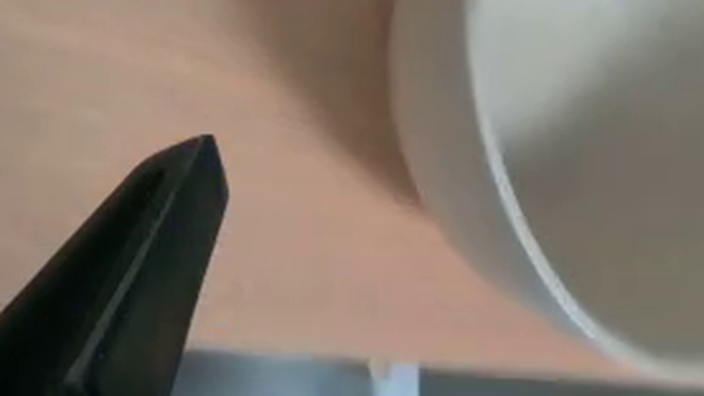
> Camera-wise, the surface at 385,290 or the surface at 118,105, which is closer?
surface at 118,105
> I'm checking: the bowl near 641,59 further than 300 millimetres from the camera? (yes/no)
No.
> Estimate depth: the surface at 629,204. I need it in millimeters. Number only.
227
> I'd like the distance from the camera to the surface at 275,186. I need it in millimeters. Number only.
189
